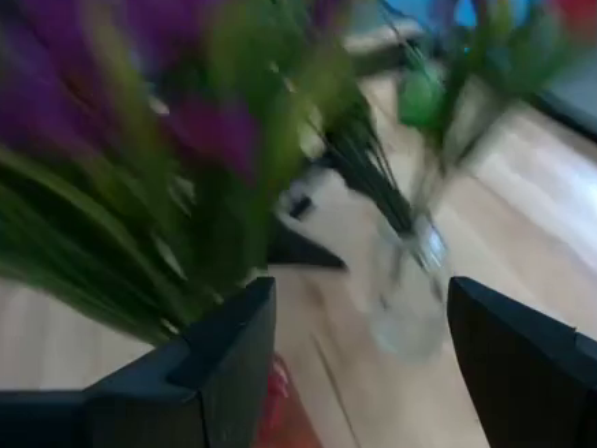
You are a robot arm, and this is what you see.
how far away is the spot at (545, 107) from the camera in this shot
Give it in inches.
~20in
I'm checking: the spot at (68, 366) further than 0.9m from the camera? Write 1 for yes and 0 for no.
0
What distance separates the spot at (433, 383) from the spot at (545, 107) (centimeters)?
~39cm
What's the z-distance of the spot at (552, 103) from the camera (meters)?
~0.51m
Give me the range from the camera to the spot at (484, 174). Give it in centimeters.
~47cm
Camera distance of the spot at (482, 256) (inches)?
~15in
